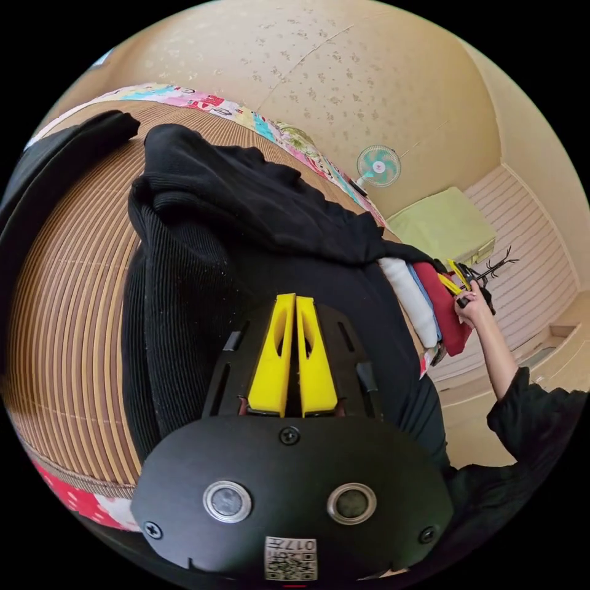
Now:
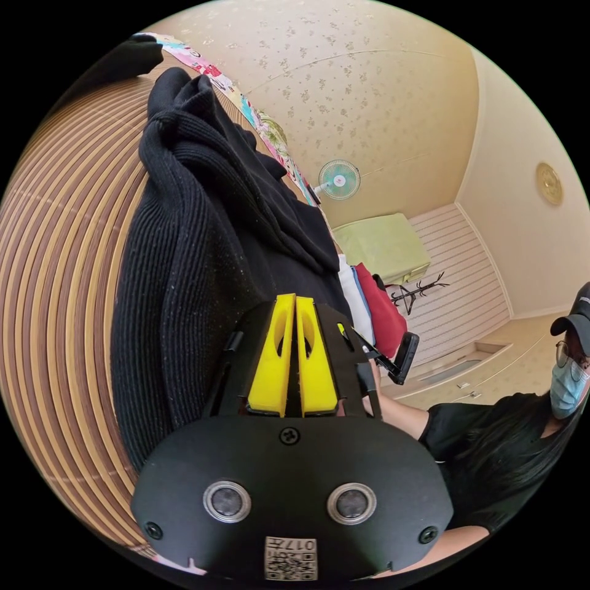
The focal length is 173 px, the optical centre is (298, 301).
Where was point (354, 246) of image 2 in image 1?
[413, 232]
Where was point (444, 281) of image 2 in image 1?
[513, 257]
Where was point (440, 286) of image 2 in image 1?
[510, 263]
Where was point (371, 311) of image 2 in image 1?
[432, 301]
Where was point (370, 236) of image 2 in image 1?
[428, 218]
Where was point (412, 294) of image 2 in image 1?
[483, 277]
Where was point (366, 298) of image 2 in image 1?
[425, 287]
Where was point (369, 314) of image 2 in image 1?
[430, 305]
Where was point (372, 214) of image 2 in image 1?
[425, 195]
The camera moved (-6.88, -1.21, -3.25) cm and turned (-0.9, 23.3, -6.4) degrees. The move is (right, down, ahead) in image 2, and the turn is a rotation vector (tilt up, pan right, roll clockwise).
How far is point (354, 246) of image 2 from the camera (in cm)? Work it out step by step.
Match in image 1: (413, 232)
Lens distortion: too large to triangulate
Depth by eye ≈ 285.4 cm
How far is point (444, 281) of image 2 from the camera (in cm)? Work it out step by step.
Match in image 1: (513, 257)
Lens distortion: too large to triangulate
Depth by eye ≈ 265.9 cm
